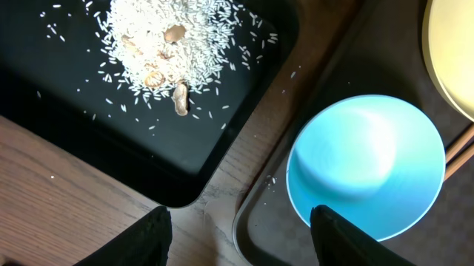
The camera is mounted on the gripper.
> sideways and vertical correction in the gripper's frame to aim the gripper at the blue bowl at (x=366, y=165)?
Right by 12.1 cm, down by 5.5 cm
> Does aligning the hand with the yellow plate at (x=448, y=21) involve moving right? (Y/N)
Y
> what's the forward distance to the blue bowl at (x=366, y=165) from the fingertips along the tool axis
12.0 cm
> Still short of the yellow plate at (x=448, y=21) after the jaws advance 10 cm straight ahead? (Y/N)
Y
